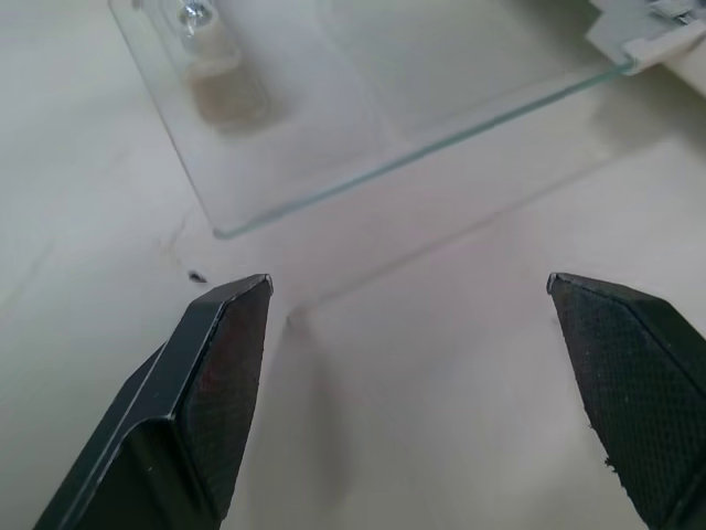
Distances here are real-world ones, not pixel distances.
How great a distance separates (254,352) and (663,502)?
7.1cm

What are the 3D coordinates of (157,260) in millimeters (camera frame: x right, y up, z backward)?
(-54, 1, -122)

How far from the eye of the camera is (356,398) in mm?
103

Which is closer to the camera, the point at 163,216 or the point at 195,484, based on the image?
the point at 195,484

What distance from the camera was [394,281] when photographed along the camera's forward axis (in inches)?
4.66

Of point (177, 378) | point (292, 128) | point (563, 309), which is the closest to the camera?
point (177, 378)

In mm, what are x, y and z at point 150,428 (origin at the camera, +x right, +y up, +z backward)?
(-26, -22, -57)

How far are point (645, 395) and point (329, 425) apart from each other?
2.46 inches

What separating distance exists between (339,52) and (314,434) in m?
0.13

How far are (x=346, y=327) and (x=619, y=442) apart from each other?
6.2 cm

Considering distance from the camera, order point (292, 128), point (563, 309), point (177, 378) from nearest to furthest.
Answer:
1. point (177, 378)
2. point (563, 309)
3. point (292, 128)

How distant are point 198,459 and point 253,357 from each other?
0.080 ft

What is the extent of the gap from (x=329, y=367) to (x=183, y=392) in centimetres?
5.1

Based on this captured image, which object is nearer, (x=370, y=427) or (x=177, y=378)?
(x=177, y=378)

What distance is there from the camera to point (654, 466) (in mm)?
67

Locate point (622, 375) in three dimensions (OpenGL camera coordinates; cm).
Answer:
(4.8, -1.9, -7.5)

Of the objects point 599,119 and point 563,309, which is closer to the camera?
point 563,309

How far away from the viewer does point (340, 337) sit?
11.1 cm

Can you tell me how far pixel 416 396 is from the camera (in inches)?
4.06

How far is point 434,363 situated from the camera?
0.11 metres

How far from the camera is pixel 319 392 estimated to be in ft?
0.34

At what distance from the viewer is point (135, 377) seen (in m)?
0.06

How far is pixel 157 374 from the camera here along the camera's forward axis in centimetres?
6.3
